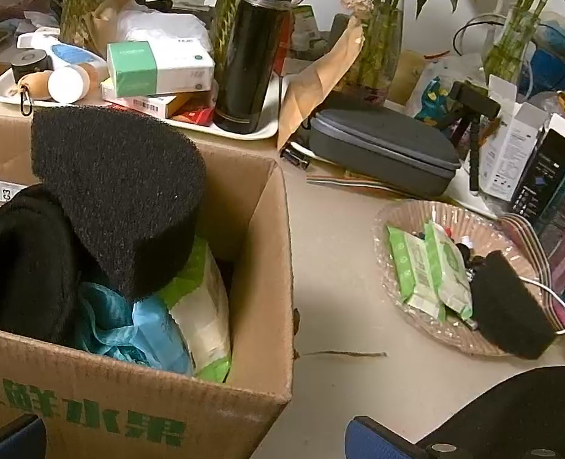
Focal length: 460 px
What distance is the white tray seen at (254, 132) from the camera at?
a. 14.5 inches
b. 4.7 inches
c. 8.3 inches
d. 25.3 inches
d.

How far from the camera would you say the black thermos seen at (254, 49) is?
a. 46.6 inches
b. 209.9 inches
c. 99.0 inches
d. 22.0 inches
d.

How far away from the viewer does the woven basket seen at (398, 220) sit?
a. 35.0 inches
b. 56.5 inches
c. 21.7 inches
c.

How far away from the viewer does the grey case seen at (382, 147) sit?
a. 70.0 inches
b. 22.3 inches
c. 39.5 inches
b.

How far into the scene is the black foam block seen at (125, 196), counting from the camera?
a. 3.7 inches
b. 1.9 inches
c. 7.5 inches
d. 0.9 inches
c.

